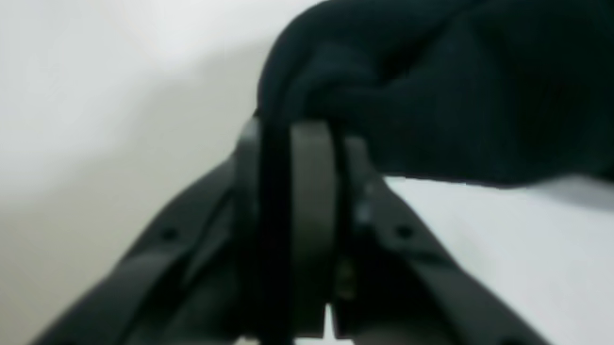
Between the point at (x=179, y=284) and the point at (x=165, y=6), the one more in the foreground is the point at (x=179, y=284).
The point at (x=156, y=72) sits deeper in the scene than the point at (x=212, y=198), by 0.116 meters.
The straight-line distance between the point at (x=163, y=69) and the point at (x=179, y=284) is 0.151 meters.
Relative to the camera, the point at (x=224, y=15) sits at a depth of 0.203 meters.
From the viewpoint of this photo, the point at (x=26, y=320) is 0.229 meters away.
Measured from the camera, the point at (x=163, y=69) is 0.212 meters away.
